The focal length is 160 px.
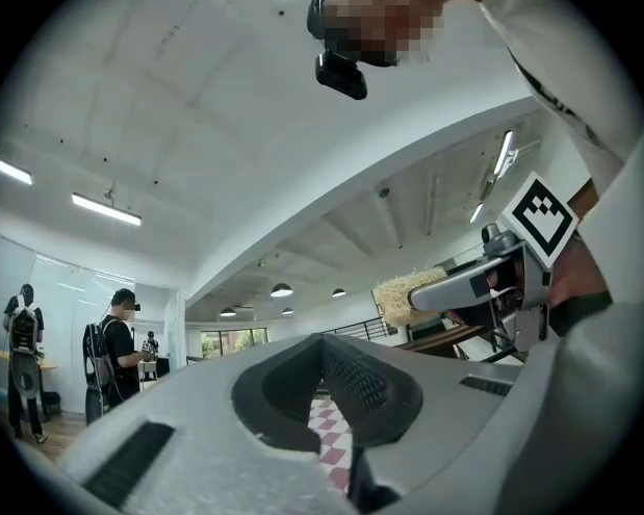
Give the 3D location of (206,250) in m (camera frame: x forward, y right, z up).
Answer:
(2.535, -2.144, 0.136)

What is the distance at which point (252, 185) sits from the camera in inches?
80.58

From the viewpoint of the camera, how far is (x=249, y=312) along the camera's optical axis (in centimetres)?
579.5

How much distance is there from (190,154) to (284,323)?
27.034 ft

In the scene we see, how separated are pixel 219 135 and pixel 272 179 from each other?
1.179 m

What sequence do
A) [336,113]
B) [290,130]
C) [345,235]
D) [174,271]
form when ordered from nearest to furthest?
[336,113], [290,130], [174,271], [345,235]

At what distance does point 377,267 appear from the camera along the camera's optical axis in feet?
22.675

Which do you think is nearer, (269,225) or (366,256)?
(269,225)

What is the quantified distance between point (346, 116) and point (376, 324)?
22.987 feet

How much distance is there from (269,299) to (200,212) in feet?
15.955

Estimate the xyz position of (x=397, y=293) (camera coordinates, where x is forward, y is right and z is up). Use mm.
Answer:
(160, 83, -40)

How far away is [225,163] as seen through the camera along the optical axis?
2082 millimetres

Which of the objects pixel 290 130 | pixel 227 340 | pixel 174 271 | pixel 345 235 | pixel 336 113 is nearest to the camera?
pixel 336 113

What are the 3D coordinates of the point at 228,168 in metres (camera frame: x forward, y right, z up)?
(2.161, -1.538, 1.481)

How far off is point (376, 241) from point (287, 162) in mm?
4973

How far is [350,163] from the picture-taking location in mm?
1153

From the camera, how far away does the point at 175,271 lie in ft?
8.624

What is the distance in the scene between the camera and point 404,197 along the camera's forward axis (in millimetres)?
3785

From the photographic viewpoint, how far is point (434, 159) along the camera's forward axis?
261.6 centimetres

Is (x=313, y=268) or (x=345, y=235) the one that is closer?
(x=345, y=235)

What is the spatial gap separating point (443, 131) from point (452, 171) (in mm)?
3560

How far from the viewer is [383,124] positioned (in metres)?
1.074

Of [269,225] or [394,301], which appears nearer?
[394,301]
